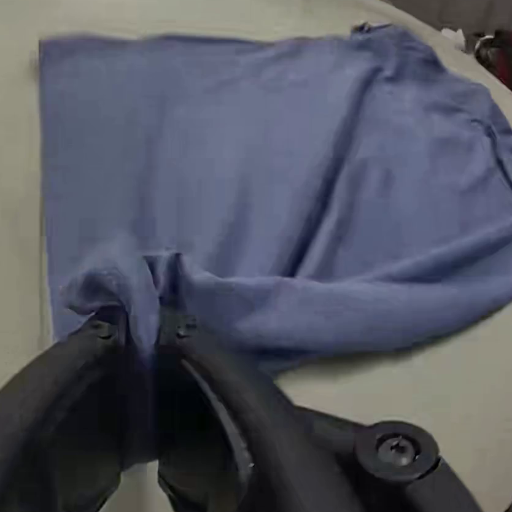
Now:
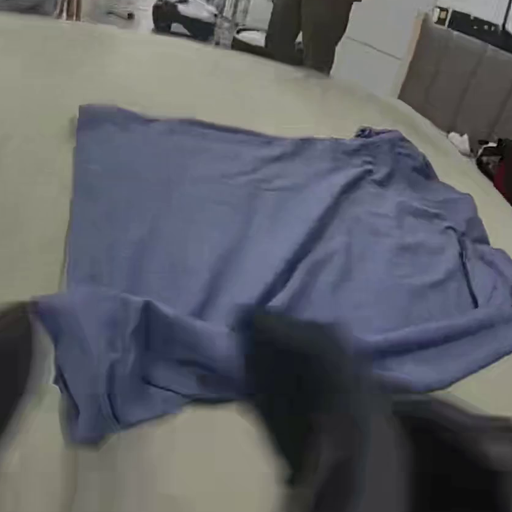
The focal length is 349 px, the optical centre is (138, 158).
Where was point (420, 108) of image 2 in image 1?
[406, 8]
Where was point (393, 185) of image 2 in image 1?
[406, 81]
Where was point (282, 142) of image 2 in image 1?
[276, 45]
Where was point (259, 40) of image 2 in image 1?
out of view
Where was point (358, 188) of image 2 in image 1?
[373, 87]
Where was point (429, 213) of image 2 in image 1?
[450, 108]
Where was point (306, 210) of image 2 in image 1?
[325, 112]
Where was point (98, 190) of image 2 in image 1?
[73, 125]
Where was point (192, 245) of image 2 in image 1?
[203, 172]
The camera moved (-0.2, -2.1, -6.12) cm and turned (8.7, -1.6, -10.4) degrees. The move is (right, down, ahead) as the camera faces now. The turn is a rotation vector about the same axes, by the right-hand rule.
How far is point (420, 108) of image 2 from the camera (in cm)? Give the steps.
Match in image 1: (406, 8)
Lens distortion: too large to triangulate
Estimated depth: about 102.2 cm
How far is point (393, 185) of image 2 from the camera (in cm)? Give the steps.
Match in image 1: (406, 81)
Lens distortion: too large to triangulate
Estimated depth: about 44.2 cm
